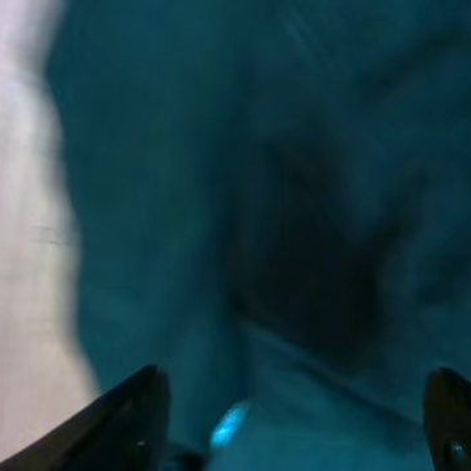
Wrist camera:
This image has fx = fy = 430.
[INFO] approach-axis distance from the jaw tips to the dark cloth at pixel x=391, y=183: 0.049 m.
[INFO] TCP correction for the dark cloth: Right 0.028 m, up 0.032 m.
